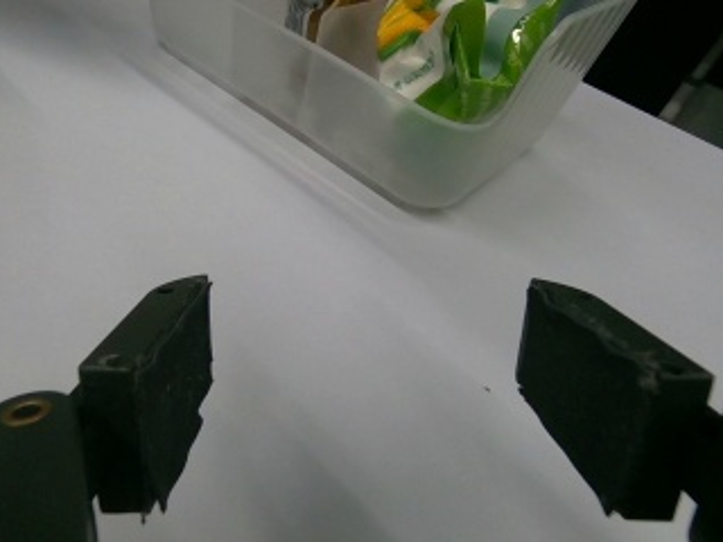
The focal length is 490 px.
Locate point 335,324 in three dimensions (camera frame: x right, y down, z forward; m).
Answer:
(-0.010, 0.019, 0.177)

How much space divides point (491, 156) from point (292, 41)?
10.2 cm

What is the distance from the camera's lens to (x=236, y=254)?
188 millimetres

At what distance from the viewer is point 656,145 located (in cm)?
34.3

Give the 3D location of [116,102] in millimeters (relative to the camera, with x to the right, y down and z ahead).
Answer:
(-125, -86, 240)

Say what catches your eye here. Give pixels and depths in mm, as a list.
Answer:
- bin [382,136]: 209 mm
- green packet [466,62]: 179 mm

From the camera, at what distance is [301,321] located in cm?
17.4

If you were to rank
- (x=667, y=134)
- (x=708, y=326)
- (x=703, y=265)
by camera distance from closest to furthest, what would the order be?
(x=708, y=326)
(x=703, y=265)
(x=667, y=134)

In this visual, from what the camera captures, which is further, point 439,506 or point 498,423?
point 498,423

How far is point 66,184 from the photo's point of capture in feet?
0.63

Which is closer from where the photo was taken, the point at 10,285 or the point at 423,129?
the point at 10,285

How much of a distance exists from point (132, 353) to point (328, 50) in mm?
188

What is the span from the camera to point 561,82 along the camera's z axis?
229 mm

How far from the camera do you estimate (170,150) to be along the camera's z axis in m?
0.22

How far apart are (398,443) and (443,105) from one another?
13.1cm

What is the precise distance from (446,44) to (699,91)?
60.26 inches

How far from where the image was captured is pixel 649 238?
263mm

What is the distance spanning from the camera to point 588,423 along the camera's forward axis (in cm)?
8.2
